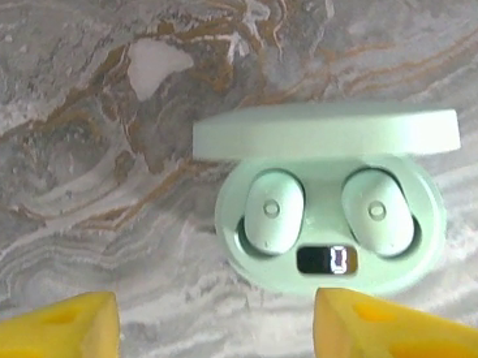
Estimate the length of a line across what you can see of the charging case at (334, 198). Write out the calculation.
Actual size ~ 5.8 cm
Edges: (216, 198), (440, 198)
Size in the image = 440 - 216 = 224 px
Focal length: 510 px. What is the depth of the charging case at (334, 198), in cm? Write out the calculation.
Depth = focal length * actual size / size in the image = 510 * 5.8 / 224 = 13.2 cm
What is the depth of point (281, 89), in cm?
15.5
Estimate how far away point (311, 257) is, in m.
0.134
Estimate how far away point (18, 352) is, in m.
0.070
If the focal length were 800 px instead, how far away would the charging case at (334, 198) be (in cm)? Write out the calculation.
Depth = focal length * actual size / size in the image = 800 * 5.8 / 224 = 20.7 cm
